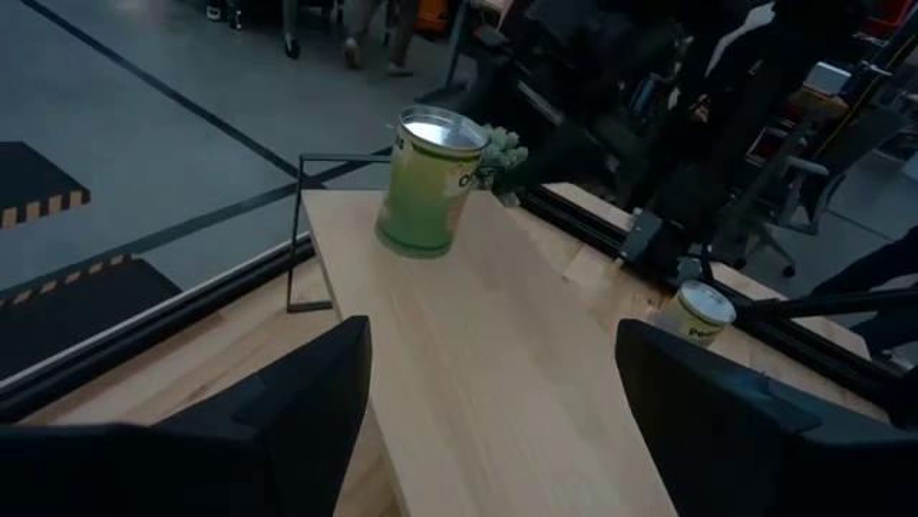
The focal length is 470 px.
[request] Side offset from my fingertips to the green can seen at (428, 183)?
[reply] left: 35 millimetres
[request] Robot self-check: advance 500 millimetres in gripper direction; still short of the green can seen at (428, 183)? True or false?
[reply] false
